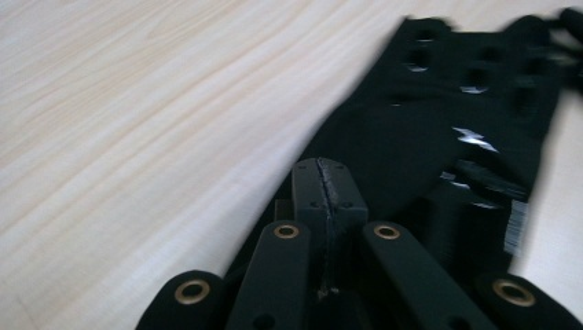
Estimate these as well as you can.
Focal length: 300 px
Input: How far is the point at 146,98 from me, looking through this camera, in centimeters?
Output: Around 16.4 centimeters.
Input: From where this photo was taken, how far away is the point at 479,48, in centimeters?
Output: Approximately 15.7 centimeters.
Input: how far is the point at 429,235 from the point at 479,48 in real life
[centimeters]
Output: roughly 10.8 centimeters
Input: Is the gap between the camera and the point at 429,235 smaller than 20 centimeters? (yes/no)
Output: Yes
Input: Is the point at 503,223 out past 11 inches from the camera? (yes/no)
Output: No
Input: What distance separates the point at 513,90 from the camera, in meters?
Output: Roughly 0.149 meters.
